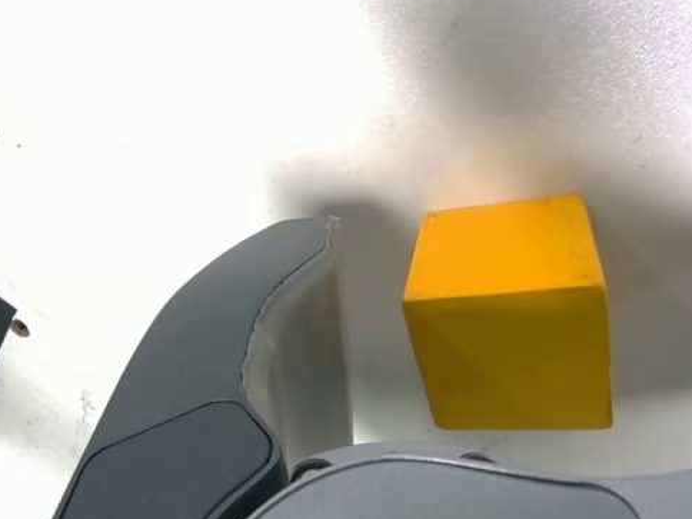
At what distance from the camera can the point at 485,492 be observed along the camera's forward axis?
56mm

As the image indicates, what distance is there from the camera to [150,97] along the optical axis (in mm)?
152

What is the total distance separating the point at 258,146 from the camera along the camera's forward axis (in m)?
0.152

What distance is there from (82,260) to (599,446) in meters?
0.185

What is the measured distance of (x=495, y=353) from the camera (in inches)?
4.73

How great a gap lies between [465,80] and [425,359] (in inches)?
2.56

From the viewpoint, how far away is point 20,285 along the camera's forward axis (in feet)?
0.674

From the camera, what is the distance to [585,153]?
0.438ft

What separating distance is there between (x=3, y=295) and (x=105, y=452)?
17.4 cm

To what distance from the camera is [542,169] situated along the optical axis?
0.452ft

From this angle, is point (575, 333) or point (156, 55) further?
point (156, 55)

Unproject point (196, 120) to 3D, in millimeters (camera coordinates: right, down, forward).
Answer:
(-41, -38, 152)

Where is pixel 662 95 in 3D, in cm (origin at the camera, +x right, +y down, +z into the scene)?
(6.9, -3.6, 12.3)

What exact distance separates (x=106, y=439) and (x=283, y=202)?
0.098 metres

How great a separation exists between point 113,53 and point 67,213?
60mm

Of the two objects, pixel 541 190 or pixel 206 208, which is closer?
pixel 541 190

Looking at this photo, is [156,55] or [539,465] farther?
[539,465]

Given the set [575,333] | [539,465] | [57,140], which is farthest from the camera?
[539,465]

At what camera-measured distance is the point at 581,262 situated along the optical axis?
0.376 feet

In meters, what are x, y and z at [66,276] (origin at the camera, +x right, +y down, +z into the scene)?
(-0.100, 0.006, 0.197)

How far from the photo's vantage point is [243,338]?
84mm

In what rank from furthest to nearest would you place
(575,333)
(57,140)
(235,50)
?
(57,140)
(235,50)
(575,333)

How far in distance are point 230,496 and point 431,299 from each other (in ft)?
0.216
